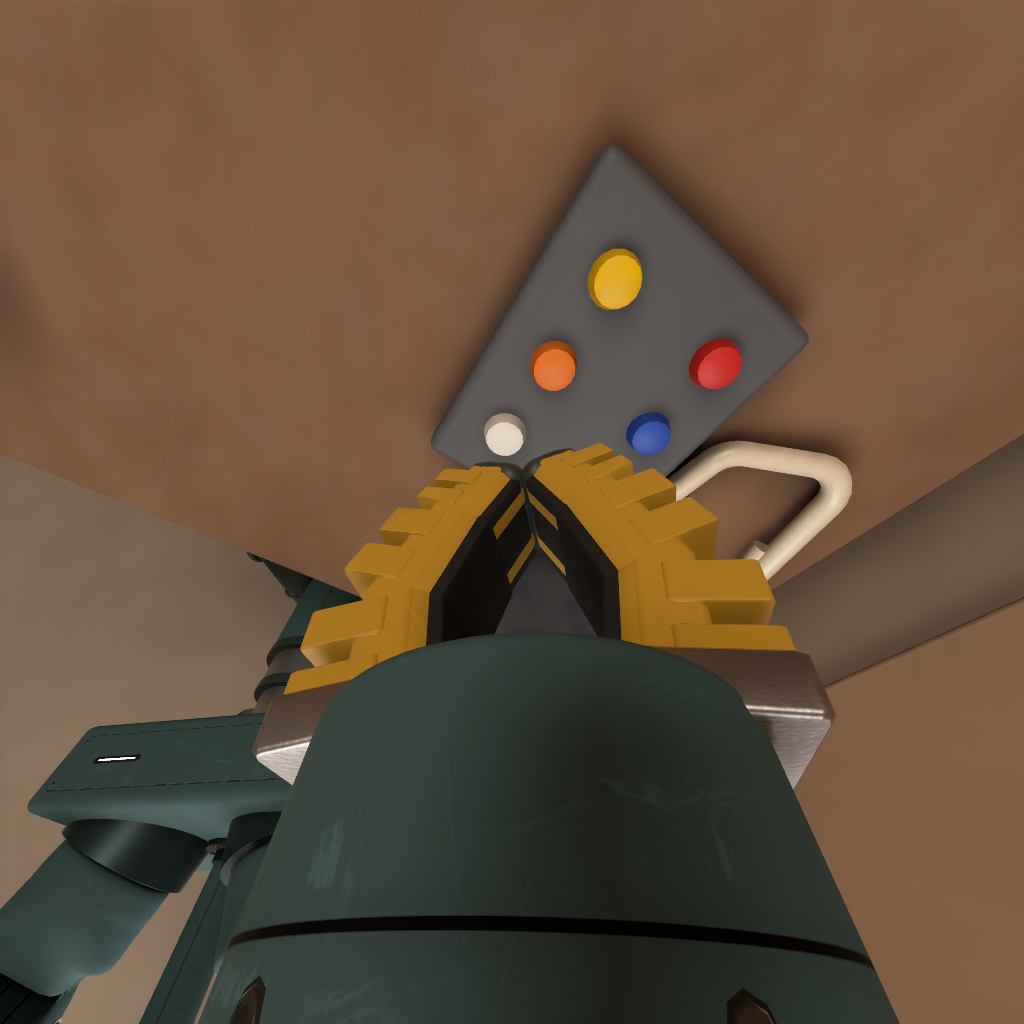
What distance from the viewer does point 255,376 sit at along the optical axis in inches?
12.45

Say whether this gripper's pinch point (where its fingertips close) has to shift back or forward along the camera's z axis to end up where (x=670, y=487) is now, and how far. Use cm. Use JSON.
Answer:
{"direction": "back", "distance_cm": 3.0}

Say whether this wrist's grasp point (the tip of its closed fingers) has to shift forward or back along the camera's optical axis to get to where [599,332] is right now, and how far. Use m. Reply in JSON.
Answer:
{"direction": "forward", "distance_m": 0.146}

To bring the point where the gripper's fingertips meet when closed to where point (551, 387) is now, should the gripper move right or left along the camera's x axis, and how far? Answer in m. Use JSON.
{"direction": "right", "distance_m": 0.021}

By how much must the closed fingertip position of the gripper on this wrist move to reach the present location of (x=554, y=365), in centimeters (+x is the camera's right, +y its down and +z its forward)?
(2.3, -9.9, 14.7)

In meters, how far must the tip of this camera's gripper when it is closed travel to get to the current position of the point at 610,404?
0.204

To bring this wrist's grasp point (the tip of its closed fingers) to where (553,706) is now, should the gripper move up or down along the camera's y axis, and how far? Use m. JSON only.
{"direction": "down", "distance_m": 0.017}

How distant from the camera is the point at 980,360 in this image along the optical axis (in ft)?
0.968

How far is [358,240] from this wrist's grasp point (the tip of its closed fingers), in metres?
0.250

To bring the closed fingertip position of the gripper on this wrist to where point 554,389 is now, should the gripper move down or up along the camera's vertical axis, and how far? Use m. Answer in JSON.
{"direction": "up", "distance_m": 0.086}

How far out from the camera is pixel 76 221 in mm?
257

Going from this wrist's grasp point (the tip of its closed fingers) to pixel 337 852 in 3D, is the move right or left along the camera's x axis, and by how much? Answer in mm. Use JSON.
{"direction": "left", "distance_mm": 21}

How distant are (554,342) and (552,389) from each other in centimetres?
3.0

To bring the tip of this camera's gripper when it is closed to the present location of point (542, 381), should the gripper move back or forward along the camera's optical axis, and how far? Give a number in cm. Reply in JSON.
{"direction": "forward", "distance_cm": 15.4}

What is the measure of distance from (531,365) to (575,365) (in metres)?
0.030

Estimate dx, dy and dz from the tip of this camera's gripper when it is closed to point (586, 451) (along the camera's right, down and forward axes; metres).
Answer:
(0.015, -0.018, -0.010)

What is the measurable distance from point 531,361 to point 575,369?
3.0 cm

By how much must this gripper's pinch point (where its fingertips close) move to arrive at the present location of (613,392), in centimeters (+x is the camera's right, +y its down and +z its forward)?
(6.7, -8.8, 17.0)

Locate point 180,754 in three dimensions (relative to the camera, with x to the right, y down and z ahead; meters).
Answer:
(-0.402, 0.294, 0.486)

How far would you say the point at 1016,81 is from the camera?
0.210 metres
